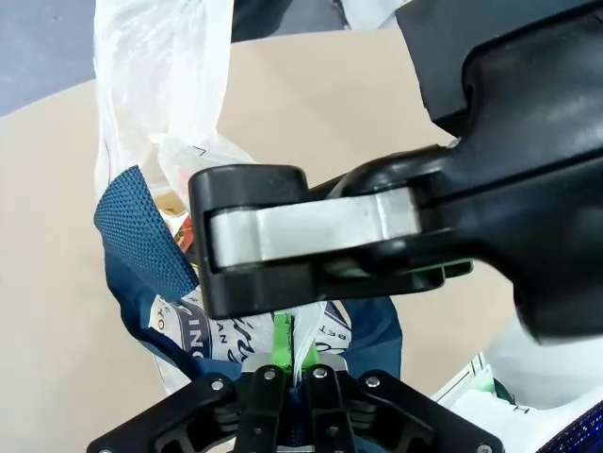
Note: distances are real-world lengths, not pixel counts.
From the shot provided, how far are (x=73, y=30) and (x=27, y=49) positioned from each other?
0.784 feet

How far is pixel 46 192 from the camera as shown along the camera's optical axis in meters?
0.32

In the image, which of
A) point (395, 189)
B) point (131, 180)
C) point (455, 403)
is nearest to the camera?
point (395, 189)

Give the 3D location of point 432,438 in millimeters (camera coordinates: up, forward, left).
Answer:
(-53, 72, -36)

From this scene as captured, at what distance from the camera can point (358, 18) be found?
1.35m

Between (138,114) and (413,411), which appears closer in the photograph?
(413,411)

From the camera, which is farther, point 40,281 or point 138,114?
point 40,281

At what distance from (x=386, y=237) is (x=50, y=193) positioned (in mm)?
401

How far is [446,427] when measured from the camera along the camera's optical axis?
74 millimetres

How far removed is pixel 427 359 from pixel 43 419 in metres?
0.55

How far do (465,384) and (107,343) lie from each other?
2.848 ft

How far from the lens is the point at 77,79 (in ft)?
3.73

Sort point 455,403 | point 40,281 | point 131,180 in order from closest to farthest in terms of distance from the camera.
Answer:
point 131,180 → point 40,281 → point 455,403

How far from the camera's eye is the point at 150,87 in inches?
5.50

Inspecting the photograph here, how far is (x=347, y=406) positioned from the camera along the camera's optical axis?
9.3 cm

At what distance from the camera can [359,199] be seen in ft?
0.20

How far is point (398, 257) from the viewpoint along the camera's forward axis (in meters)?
0.06

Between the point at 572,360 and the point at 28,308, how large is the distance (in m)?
1.16

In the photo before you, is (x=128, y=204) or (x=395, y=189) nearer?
(x=395, y=189)

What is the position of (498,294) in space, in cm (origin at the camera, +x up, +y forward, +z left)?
(-12.3, 59.9, -41.3)

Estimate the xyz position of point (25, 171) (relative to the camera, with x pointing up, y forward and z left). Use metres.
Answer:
(0.074, 0.313, 0.320)

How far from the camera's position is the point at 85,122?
34.9 cm

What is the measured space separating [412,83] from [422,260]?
629 mm
